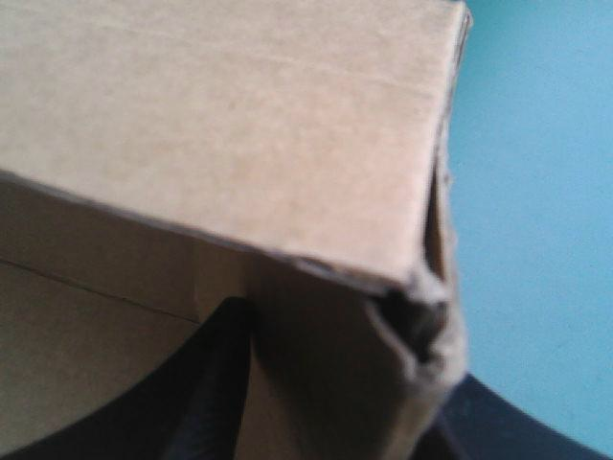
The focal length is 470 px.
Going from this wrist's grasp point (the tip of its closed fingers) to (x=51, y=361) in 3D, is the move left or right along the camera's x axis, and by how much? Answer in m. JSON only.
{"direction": "left", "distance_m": 0.123}

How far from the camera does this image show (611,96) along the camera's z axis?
0.325 metres

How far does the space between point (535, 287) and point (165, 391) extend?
0.238 m

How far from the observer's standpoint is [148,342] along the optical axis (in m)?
0.233

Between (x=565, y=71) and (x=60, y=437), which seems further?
(x=565, y=71)

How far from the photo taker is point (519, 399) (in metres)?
0.235

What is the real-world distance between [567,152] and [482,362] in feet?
0.493

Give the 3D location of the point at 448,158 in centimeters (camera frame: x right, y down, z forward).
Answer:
(9.1, -3.1, 30.1)

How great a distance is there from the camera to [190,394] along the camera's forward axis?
0.249 ft

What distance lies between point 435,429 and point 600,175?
284 mm

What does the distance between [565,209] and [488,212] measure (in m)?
0.046

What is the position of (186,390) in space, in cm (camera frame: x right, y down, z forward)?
(-1.9, 3.0, 7.7)

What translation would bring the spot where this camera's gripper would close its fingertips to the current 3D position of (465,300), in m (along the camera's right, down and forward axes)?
(0.086, 0.018, 0.135)

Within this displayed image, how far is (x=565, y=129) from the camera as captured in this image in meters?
0.313

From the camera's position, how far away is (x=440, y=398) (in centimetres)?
7.7

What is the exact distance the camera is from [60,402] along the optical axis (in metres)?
0.223

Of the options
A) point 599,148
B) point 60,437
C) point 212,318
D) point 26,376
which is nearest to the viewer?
point 60,437

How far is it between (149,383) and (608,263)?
27.2 cm

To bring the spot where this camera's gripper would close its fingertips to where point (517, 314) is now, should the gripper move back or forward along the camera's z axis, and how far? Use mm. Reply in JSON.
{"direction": "forward", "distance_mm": 133}

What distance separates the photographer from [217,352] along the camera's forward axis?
0.090 metres

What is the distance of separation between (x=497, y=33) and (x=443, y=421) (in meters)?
0.351

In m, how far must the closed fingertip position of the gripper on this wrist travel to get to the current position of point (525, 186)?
0.221

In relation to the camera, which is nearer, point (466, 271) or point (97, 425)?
point (97, 425)

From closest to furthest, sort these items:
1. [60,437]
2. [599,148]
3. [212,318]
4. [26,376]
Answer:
1. [60,437]
2. [212,318]
3. [26,376]
4. [599,148]

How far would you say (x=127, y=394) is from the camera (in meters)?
0.076

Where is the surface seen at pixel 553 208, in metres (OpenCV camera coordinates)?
(0.148, 0.000, 0.285)

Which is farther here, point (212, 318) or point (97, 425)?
point (212, 318)
